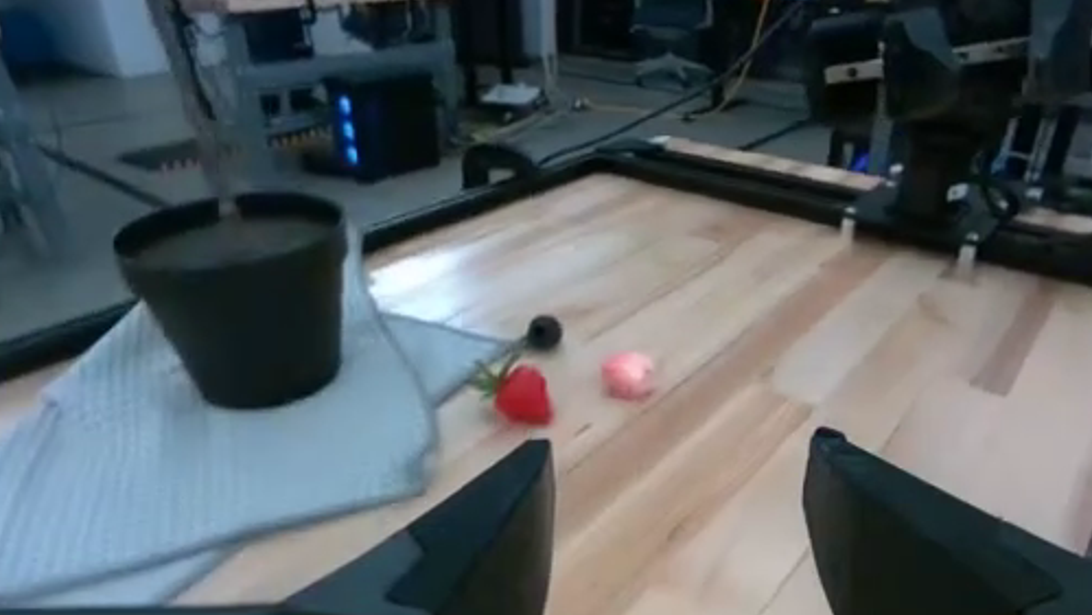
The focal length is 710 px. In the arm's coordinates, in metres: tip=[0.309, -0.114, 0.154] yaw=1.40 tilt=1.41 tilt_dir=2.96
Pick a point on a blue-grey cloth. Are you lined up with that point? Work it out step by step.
Blue-grey cloth: pixel (132, 480)
Spot straight below the gripper: below the image
Gap right in the image ≈ -0.241 m
Gap up in the image ≈ 0.190 m
Image right, in the arm's axes = (cos(yaw), sin(yaw)) = (cos(1.40), sin(1.40)) = (0.170, 0.985)
Image up, in the arm's axes = (-sin(yaw), cos(yaw)) = (-0.985, 0.170)
Move = gap right × image right + gap up × image up = -0.241 × (0.170, 0.985) + 0.190 × (-0.985, 0.170) = (-0.228, -0.205) m
New position = tip + move = (0.309, -0.114) + (-0.228, -0.205) = (0.081, -0.319) m
Distance to move = √((-0.228)² + (-0.205)²) = 0.307 m
Lined up (within 0.02 m)? 0.307 ≥ 0.02, so no
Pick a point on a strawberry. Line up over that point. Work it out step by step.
Strawberry: pixel (510, 384)
Spot straight below the gripper: below the image
Gap right in the image ≈ -0.057 m
Gap up in the image ≈ 0.258 m
Image right, in the arm's axes = (cos(yaw), sin(yaw)) = (cos(1.40), sin(1.40)) = (0.170, 0.985)
Image up, in the arm's axes = (-sin(yaw), cos(yaw)) = (-0.985, 0.170)
Move = gap right × image right + gap up × image up = -0.057 × (0.170, 0.985) + 0.258 × (-0.985, 0.170) = (-0.264, -0.012) m
New position = tip + move = (0.309, -0.114) + (-0.264, -0.012) = (0.045, -0.126) m
Distance to move = √((-0.264)² + (-0.012)²) = 0.264 m
Lined up before the move (within 0.02 m)? 0.264 ≥ 0.02, so no
